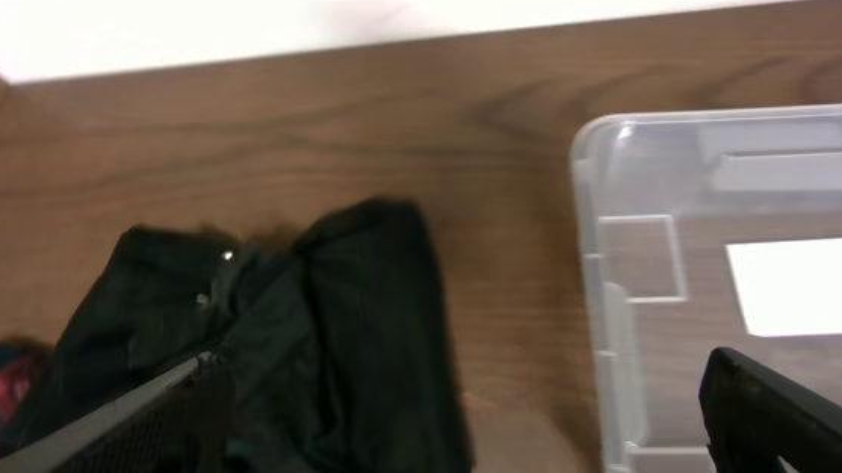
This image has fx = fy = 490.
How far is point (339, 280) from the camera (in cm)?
36.2
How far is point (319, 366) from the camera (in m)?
0.332
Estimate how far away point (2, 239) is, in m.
0.465
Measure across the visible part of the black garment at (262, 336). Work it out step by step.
Actual span: about 30.0 cm
Edges: (62, 336), (445, 336)
Span in pixels = 445 - 62 = 383 px
